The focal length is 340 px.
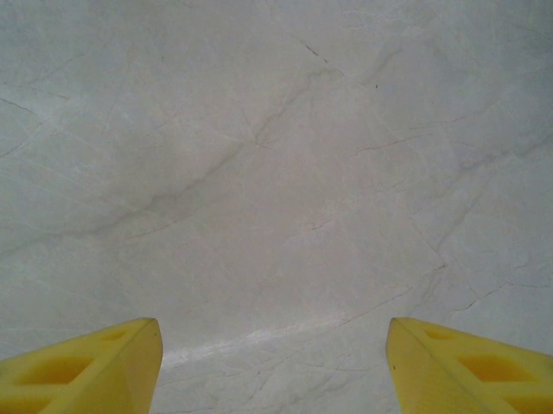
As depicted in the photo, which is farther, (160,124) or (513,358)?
(160,124)

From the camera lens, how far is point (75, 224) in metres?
0.184

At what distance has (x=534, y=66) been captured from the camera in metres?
0.281

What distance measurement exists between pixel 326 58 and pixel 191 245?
0.481 ft

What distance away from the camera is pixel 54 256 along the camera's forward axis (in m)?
0.182

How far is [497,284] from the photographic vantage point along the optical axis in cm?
30.7

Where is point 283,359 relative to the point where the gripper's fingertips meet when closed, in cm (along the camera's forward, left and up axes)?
(14.9, -0.8, -7.3)

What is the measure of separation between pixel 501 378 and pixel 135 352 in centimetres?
7.9

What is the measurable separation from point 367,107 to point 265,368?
19.6cm

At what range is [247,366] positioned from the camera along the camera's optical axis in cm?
23.3

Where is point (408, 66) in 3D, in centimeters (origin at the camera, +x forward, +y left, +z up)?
(23.9, -9.7, 10.1)

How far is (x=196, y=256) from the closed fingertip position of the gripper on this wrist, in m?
0.126

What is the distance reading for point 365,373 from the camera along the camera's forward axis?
0.270 metres

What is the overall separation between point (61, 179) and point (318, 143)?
0.152 meters

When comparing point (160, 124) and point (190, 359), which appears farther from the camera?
point (190, 359)

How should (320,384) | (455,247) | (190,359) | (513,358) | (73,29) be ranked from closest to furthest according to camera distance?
(513,358) → (73,29) → (190,359) → (320,384) → (455,247)

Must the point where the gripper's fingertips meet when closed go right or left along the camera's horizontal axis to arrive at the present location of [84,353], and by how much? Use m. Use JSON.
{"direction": "left", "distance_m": 0.040}

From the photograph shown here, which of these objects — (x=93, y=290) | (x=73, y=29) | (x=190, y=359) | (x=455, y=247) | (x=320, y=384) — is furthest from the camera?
(x=455, y=247)

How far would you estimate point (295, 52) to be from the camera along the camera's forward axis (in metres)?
0.210

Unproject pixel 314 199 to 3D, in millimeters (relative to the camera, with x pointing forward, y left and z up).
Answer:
(230, -29, 6)

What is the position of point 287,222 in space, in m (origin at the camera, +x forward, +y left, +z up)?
(0.226, -0.010, -0.010)

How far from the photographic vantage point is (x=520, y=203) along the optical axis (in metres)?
0.301

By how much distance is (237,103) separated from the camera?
8.00 inches

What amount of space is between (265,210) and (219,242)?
0.119 feet

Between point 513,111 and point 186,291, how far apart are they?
0.974ft

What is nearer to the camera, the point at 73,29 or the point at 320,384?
the point at 73,29

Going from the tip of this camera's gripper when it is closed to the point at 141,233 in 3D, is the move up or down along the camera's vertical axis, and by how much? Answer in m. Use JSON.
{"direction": "up", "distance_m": 0.021}
